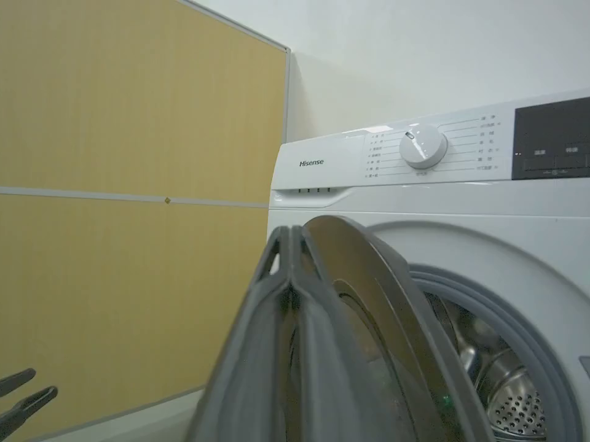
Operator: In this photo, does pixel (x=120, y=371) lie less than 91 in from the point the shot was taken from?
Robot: yep
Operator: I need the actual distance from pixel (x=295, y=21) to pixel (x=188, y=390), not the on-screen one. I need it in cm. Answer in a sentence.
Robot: A string stretched from pixel (x=295, y=21) to pixel (x=188, y=390) would measure 153.9 cm.
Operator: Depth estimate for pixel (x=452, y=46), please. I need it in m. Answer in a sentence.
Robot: Pixel (x=452, y=46) appears at a camera distance of 0.889 m.
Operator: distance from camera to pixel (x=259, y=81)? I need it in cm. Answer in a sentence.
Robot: Measured from the camera, pixel (x=259, y=81) is 123.5 cm away.
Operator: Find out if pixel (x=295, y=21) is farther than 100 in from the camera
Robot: nope
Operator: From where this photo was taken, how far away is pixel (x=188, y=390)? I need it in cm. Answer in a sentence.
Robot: The distance from the camera to pixel (x=188, y=390) is 108.9 cm.
